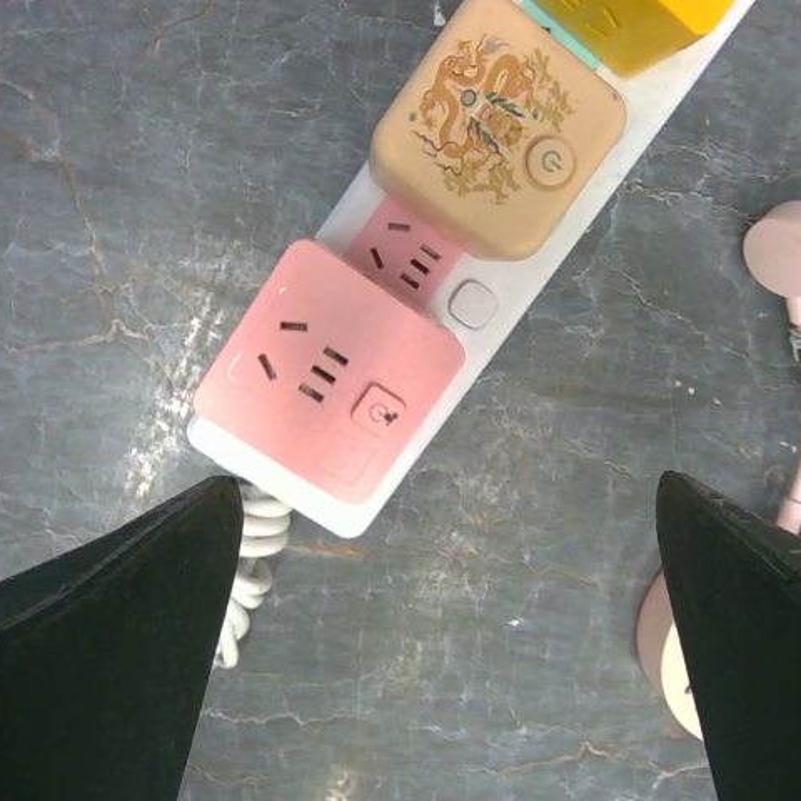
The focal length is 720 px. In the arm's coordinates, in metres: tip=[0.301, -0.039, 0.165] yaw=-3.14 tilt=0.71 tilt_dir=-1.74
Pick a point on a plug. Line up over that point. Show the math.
Plug: pixel (332, 371)
Going straight down, the gripper lands at: (415, 426)
Offset right in the image ≈ -0.023 m
Offset up in the image ≈ 0.016 m
Image right, in the arm's axes = (cos(yaw), sin(yaw)) = (cos(-3.14), sin(-3.14)) = (-1.000, -0.002)
Image up, in the arm's axes = (-sin(yaw), cos(yaw)) = (0.002, -1.000)
Move = offset right × image right + offset up × image up = -0.023 × (-1.000, -0.002) + 0.016 × (0.002, -1.000) = (0.023, -0.016) m
Target = tip + move = (0.301, -0.039) + (0.023, -0.016) = (0.324, -0.055) m
Length of the move = √(0.023² + (-0.016)²) = 0.028 m
Lined up before the move (within 0.02 m)? 0.028 ≥ 0.02, so no
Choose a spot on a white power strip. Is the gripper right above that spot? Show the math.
White power strip: pixel (514, 279)
Going straight down, the gripper lands at: (415, 426)
Offset right in the image ≈ 0.043 m
Offset up in the image ≈ 0.041 m
Image right, in the arm's axes = (cos(yaw), sin(yaw)) = (cos(-3.14), sin(-3.14)) = (-1.000, -0.002)
Image up, in the arm's axes = (-sin(yaw), cos(yaw)) = (0.002, -1.000)
Move = offset right × image right + offset up × image up = 0.043 × (-1.000, -0.002) + 0.041 × (0.002, -1.000) = (-0.043, -0.041) m
Target = tip + move = (0.301, -0.039) + (-0.043, -0.041) = (0.258, -0.080) m
Length of the move = √((-0.043)² + (-0.041)²) = 0.059 m
Lined up (within 0.02 m)? 0.059 ≥ 0.02, so no
